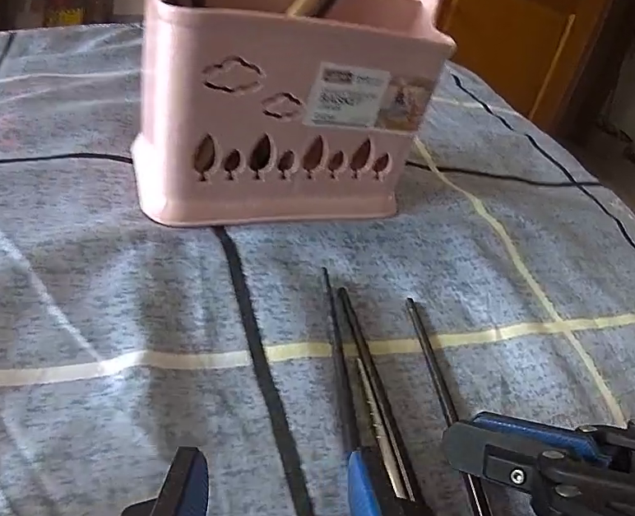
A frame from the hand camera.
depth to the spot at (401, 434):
0.183 m
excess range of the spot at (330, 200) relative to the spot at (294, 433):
0.110 m
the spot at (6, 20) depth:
1.146 m
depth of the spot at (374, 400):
0.192 m
